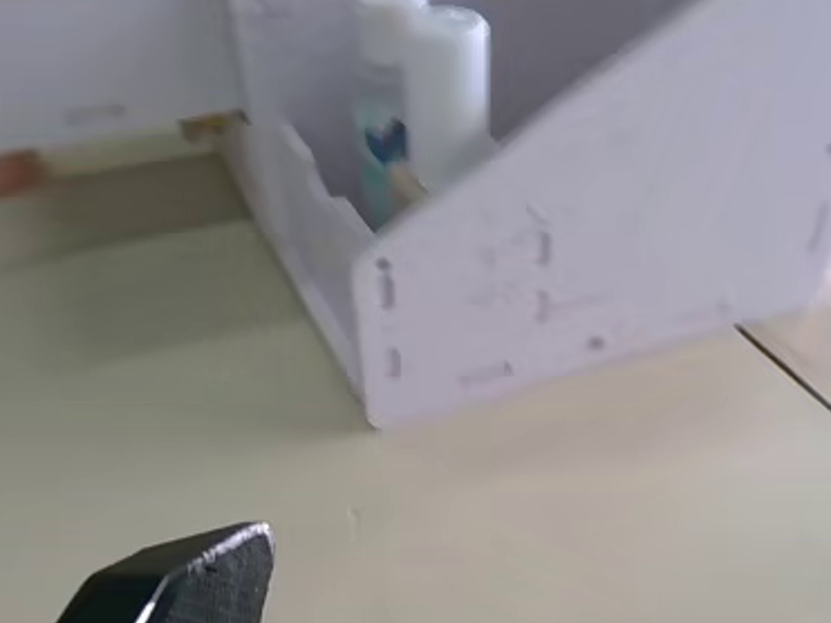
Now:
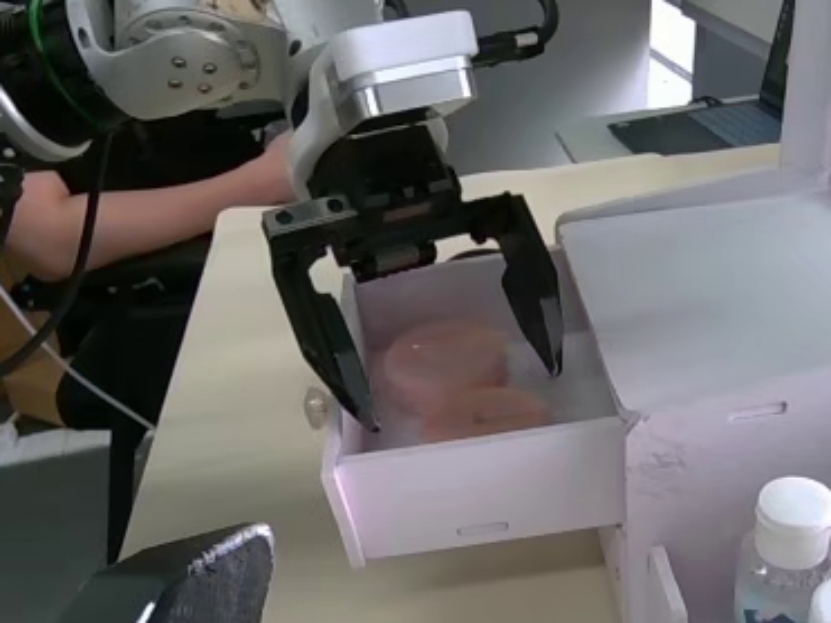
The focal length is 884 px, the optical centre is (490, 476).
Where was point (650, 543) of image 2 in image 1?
[276, 119]
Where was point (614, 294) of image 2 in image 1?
out of view
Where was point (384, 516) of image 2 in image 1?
out of view
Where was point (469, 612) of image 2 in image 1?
[110, 268]
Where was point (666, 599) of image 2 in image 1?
[293, 154]
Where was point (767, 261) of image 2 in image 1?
out of view
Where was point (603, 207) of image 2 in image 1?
out of view
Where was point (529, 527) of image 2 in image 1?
[146, 110]
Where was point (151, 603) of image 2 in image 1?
on the gripper
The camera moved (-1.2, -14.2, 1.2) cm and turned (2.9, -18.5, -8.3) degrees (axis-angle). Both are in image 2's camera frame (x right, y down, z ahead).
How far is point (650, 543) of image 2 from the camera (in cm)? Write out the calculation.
Same point in image 1: (276, 119)
Lens distortion: small
Corrected for the turn = (276, 119) rotated by (-2.9, 18.5, 8.3) degrees = (615, 170)
Shift in y = 170 − 543 = -373 px
Pixels from centre = 170 − 476 = -306 px
Depth = (focal length × move down − pixels from centre × move ahead) / shift = (884 × (-14.2) − (-306) × 1.2) / (-373) = (-12552.8 − (-367.2)) / (-373) = -12185.6 / (-373) = 32.7 cm
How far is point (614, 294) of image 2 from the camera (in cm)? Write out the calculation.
Same point in image 1: out of view, so can't triangulate
Depth by eye ≈ 35.4 cm
